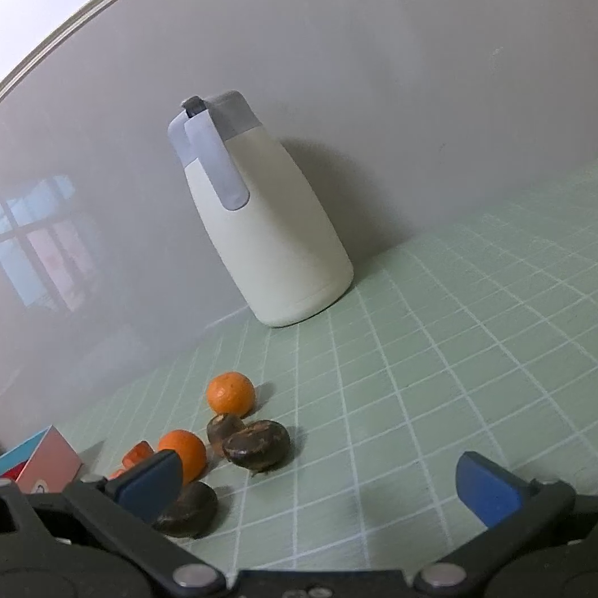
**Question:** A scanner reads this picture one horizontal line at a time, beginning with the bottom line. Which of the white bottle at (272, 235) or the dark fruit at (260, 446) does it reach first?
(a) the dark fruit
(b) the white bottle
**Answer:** (a) the dark fruit

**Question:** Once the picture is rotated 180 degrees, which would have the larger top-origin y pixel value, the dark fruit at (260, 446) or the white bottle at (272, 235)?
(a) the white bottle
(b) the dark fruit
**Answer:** (a) the white bottle

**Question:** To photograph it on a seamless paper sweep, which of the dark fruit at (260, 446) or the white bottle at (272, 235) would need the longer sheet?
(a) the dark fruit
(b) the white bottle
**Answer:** (b) the white bottle

